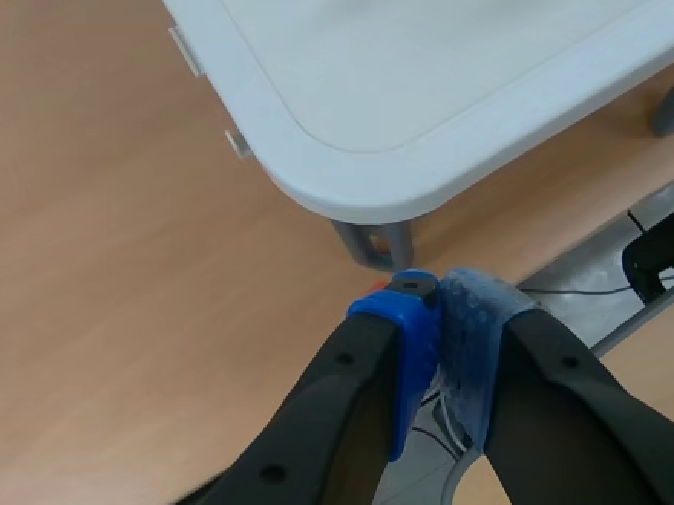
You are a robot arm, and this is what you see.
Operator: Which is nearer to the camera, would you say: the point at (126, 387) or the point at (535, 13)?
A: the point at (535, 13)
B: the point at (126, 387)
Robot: A
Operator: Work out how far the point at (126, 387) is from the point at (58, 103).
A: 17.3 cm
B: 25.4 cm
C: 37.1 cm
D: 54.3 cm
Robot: B
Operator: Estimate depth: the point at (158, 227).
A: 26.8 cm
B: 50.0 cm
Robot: B
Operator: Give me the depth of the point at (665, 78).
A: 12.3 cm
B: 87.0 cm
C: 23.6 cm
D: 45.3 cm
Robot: D
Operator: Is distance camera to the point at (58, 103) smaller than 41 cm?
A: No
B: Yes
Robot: A
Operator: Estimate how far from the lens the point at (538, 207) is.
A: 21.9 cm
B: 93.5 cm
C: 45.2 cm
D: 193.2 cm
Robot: C
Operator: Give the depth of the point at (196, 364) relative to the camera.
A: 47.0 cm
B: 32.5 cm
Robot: A
